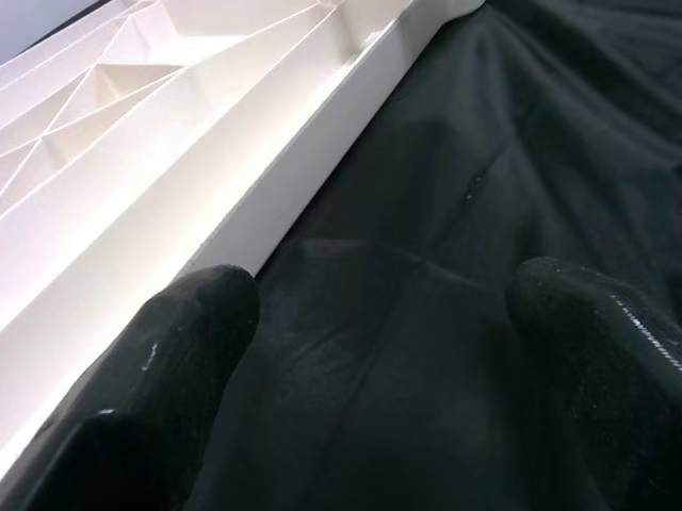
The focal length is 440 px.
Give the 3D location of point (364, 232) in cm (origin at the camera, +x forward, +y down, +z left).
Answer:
(13.8, -0.7, -0.7)

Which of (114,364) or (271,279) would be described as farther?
(271,279)

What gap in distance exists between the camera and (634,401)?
0.06m

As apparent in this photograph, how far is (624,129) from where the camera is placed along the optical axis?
0.15m

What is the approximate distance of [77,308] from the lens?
0.376 ft

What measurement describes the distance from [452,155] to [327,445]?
105mm

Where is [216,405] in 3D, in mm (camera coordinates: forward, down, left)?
(80, 28, 24)

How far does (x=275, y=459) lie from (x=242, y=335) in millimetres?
36

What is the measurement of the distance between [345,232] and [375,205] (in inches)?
0.54

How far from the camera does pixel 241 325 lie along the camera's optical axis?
0.293ft

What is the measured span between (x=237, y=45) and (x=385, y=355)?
14.6 cm

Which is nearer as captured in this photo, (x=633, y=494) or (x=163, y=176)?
(x=633, y=494)

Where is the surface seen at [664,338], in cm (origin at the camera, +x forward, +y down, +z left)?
(6.1, 1.2, -4.6)

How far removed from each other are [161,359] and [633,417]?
69 mm

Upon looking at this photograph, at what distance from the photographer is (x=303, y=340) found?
12.4 centimetres

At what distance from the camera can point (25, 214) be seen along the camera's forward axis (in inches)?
5.29

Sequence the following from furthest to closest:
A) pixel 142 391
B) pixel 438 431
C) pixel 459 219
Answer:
pixel 459 219
pixel 438 431
pixel 142 391

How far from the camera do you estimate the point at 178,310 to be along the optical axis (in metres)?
0.07

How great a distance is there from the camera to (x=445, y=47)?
7.69 inches

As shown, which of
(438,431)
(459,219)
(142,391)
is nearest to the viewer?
(142,391)

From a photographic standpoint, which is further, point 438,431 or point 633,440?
point 438,431

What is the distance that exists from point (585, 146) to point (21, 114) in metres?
0.24

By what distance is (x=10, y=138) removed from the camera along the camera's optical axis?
0.18 meters
